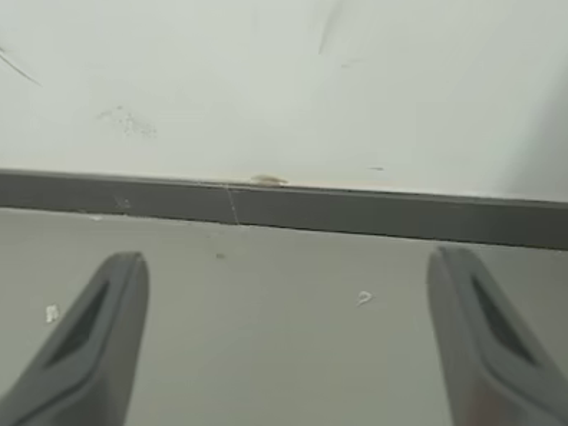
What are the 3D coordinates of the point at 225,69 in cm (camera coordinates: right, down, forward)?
(-3.8, -9.5, 47.6)

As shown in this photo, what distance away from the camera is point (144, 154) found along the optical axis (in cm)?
56.3

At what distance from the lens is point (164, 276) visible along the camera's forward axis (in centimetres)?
56.3

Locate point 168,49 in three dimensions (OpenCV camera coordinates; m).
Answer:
(-0.076, -0.109, 0.477)

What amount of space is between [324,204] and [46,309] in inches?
9.26

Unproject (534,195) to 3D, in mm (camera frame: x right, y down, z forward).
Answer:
(168, -12, 492)

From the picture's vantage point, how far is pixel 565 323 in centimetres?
48.0

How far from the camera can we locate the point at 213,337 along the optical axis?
517 mm

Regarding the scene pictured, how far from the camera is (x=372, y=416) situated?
1.495 ft

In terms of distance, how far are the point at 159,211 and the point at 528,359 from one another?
0.53 meters

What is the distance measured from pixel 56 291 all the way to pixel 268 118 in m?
0.23

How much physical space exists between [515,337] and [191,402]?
420 mm

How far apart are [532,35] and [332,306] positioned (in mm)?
225

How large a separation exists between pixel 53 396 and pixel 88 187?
21.58 inches

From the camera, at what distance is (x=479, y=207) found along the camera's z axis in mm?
508

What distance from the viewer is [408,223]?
53.6 cm

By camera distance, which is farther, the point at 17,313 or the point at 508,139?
the point at 17,313

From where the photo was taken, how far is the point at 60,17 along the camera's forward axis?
479mm

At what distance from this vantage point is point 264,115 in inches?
19.65
